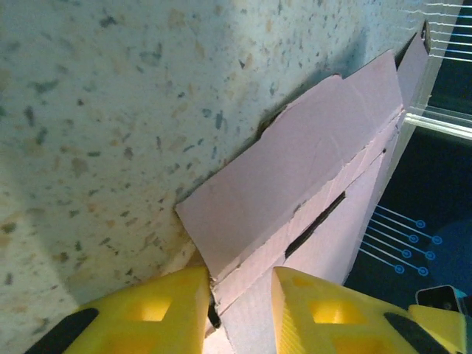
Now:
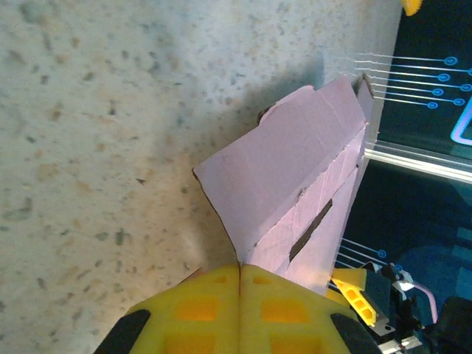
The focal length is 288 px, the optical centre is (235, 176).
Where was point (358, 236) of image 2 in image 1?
[396, 205]
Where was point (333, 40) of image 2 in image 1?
out of view
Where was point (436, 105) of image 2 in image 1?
out of view
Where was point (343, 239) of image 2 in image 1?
[380, 207]
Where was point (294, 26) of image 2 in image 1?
out of view
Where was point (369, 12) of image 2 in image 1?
out of view
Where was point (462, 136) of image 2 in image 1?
out of view
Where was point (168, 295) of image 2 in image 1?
on the gripper
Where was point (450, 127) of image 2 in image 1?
out of view
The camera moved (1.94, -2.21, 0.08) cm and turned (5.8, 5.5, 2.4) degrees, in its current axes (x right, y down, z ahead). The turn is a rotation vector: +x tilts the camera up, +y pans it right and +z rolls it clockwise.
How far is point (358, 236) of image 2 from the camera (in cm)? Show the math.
Same point in image 1: (396, 205)
Lens distortion: small
With the camera's turn undone = (396, 205) rotated by (-5.8, -5.5, -2.4) degrees = (365, 227)
Disparity in y = 227 − 236 = -9 px, too small to triangulate
Depth by eye ≈ 68.0 cm
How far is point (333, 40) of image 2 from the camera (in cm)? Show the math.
Same point in image 1: out of view, so can't triangulate
Depth by eye ≈ 18.5 cm
